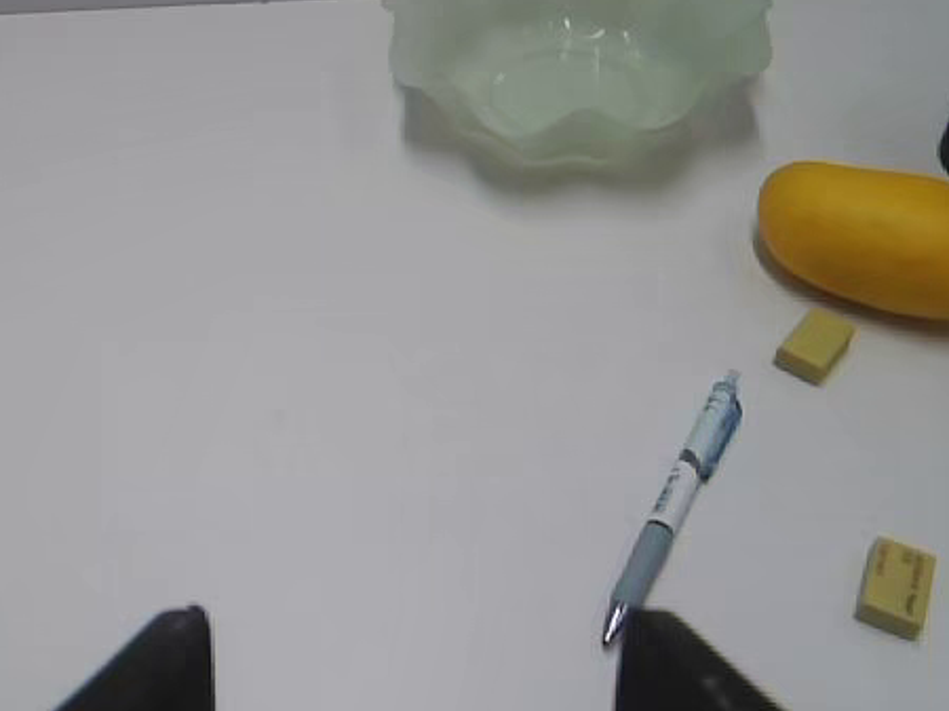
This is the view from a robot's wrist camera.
From this vantage point, how far off is the blue-grey pen seen at (722, 412) in centimeters? -> 44.1 cm.
From the image, estimate how long the eraser seen at (897, 585) really is. (Unit: centimeters) -> 3.4 cm.
